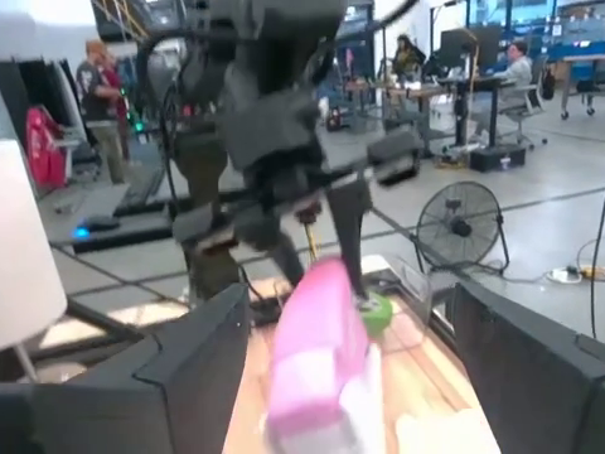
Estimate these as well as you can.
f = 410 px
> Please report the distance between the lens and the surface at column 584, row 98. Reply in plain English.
6.24 m, roughly.
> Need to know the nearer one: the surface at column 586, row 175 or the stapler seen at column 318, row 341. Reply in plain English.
The stapler seen at column 318, row 341 is the nearer one.
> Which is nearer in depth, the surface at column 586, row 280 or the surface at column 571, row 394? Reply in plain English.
Closer: the surface at column 571, row 394
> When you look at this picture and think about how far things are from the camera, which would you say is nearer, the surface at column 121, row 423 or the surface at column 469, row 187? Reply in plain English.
The surface at column 121, row 423, I think.
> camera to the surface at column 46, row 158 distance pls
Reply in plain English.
It's 4.33 m away.
